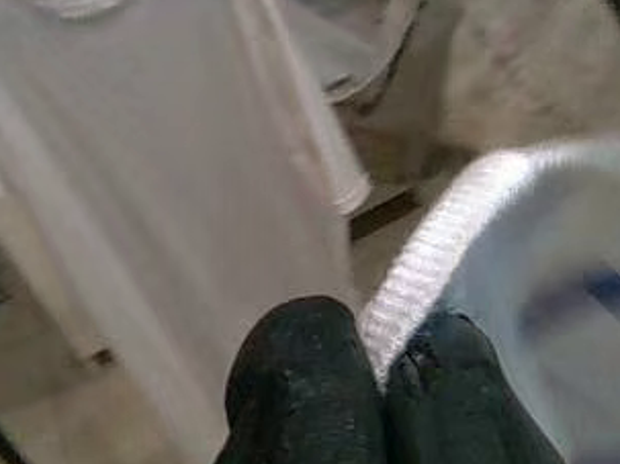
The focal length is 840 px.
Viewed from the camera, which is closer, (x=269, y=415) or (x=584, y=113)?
(x=269, y=415)

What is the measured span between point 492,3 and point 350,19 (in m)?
0.15

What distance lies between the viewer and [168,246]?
0.86m

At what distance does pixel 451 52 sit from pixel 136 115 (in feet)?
1.03

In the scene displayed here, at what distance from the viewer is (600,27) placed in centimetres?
79.3

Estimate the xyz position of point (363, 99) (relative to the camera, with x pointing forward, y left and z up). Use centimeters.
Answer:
(81.3, -5.1, 12.8)

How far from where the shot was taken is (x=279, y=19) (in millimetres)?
666

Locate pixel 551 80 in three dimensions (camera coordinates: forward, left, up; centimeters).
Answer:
(81.6, -23.4, 14.6)

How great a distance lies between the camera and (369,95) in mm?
814

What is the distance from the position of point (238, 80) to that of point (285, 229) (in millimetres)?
167

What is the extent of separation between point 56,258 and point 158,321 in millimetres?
137

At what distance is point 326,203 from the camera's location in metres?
0.76

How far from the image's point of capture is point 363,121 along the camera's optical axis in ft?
2.75

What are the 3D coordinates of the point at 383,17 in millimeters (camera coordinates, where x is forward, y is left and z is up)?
(817, -71, 208)

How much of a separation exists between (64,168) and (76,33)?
164 millimetres

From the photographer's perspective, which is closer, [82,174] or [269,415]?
[269,415]

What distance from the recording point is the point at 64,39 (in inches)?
28.76

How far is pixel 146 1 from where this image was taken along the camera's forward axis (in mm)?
689

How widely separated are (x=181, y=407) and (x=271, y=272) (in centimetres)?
26.5

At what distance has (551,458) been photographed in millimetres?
67
